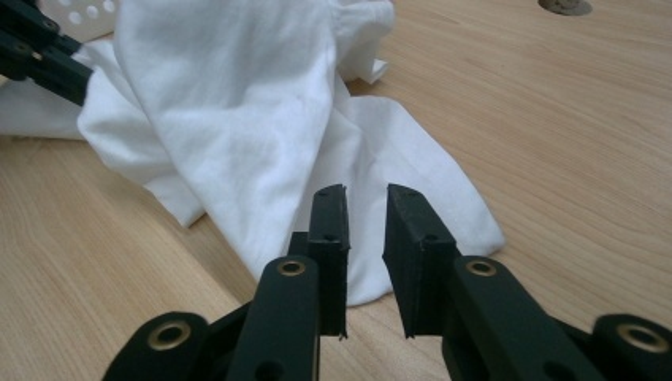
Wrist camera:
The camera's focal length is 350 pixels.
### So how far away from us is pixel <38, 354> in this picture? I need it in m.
approximately 0.145m

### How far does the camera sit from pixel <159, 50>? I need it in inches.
approximately 6.0in

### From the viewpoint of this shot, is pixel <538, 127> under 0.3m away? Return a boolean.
true

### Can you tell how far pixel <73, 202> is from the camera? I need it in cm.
approximately 19.5cm

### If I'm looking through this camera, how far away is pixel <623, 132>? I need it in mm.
approximately 223mm

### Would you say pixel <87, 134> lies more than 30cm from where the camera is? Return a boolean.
false

